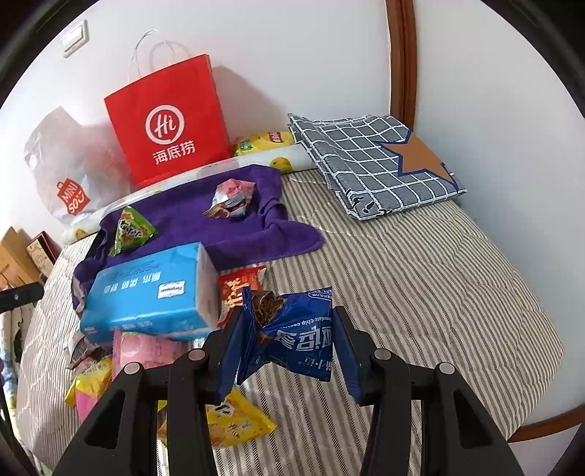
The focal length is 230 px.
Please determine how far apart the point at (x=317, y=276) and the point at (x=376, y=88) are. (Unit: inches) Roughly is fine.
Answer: About 22 inches.
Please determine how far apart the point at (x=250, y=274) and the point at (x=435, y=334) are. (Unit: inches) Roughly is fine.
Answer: About 8 inches.
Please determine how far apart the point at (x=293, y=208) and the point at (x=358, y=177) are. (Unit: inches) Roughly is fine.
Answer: About 4 inches.
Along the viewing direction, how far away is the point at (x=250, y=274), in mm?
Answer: About 230 millimetres.
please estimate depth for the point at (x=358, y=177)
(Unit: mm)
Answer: About 316 millimetres.
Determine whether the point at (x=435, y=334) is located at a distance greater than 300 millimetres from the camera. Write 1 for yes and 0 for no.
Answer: 0
